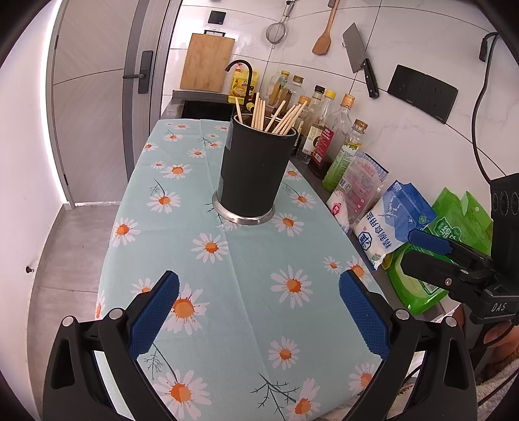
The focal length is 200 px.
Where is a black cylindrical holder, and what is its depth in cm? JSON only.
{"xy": [256, 157], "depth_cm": 27.2}
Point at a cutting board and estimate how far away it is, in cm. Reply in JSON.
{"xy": [208, 57], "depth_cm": 84.2}
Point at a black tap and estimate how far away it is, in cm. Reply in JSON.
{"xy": [247, 100], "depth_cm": 99.7}
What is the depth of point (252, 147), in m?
0.263
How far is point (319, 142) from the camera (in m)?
0.535
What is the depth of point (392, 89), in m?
0.325
